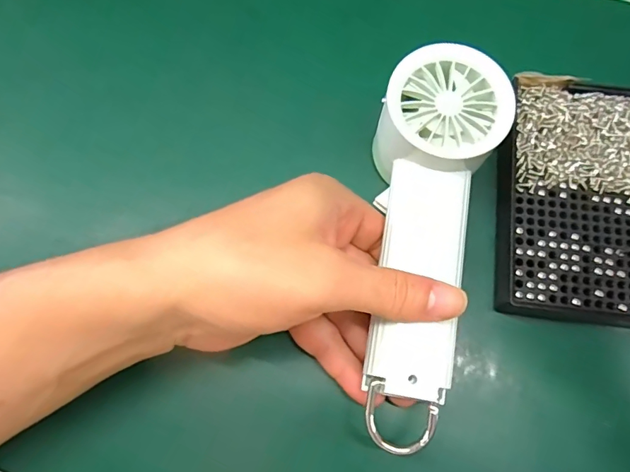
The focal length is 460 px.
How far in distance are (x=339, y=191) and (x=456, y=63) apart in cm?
9.4

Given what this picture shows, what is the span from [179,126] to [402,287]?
1.018 feet

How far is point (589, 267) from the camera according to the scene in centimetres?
24.2

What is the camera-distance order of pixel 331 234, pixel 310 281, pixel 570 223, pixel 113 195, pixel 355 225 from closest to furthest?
pixel 310 281, pixel 331 234, pixel 355 225, pixel 570 223, pixel 113 195

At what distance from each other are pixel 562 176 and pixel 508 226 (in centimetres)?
4.2

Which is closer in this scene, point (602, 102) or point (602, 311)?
point (602, 311)

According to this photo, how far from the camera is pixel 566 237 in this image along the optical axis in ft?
0.81

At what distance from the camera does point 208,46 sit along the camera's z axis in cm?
42.6

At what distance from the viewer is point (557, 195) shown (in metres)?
0.25

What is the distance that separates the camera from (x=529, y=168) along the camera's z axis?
0.842 ft

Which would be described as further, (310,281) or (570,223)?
(570,223)

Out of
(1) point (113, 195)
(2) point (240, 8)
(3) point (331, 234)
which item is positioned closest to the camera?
(3) point (331, 234)

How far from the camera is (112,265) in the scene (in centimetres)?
18.0

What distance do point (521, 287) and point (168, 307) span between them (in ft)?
0.58

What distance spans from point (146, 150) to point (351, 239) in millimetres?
255

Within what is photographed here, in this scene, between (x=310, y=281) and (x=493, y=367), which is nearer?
(x=310, y=281)

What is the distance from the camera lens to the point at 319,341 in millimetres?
234

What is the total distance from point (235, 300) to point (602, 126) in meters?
0.23

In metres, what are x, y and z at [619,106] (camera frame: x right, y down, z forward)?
(0.177, -0.075, 0.260)

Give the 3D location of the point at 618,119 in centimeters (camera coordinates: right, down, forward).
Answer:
(17.5, -6.7, 25.7)

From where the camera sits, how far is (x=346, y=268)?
180 mm

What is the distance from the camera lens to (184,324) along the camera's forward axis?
0.19m

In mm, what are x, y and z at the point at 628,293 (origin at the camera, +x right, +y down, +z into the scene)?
(166, 31, 237)
